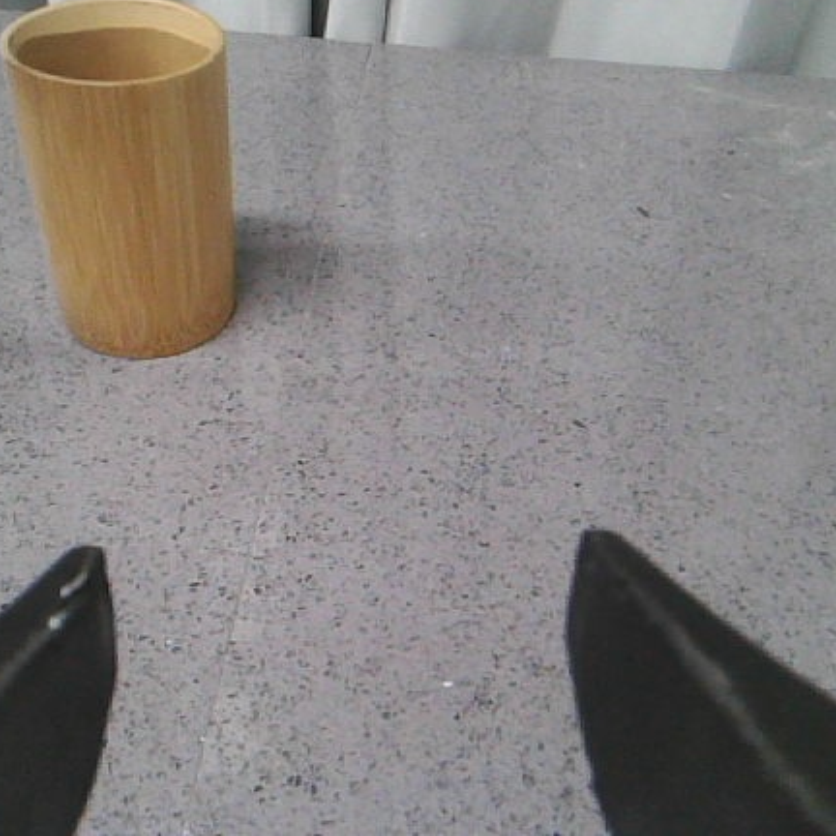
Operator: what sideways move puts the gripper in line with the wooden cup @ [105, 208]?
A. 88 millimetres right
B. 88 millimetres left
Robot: B. 88 millimetres left
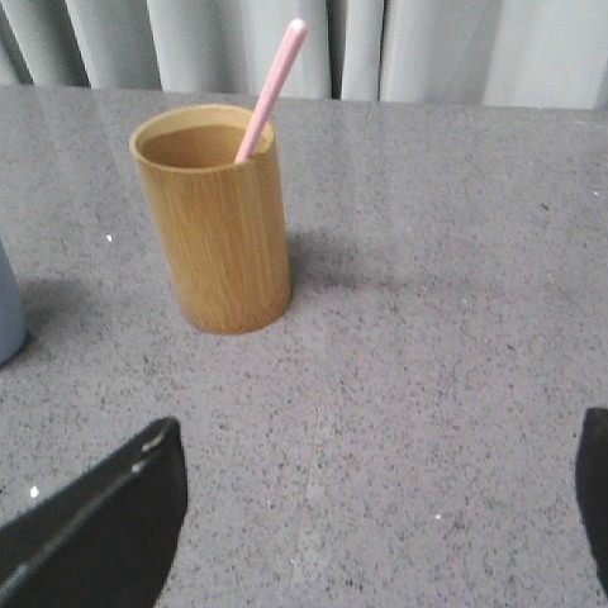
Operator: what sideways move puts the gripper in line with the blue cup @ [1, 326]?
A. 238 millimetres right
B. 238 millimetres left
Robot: B. 238 millimetres left
